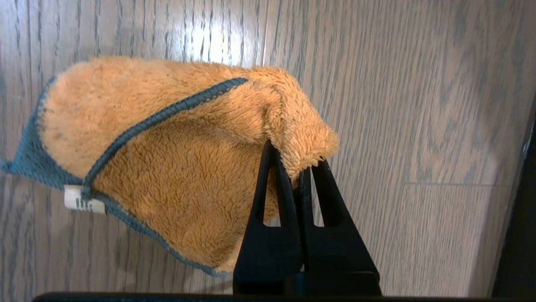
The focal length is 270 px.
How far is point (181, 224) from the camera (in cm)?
16.2
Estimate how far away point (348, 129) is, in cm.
22.2
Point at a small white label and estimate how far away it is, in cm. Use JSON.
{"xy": [84, 204], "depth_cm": 15.3}
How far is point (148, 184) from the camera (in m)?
0.15
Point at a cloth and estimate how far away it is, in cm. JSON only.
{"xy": [167, 167], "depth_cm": 15.5}
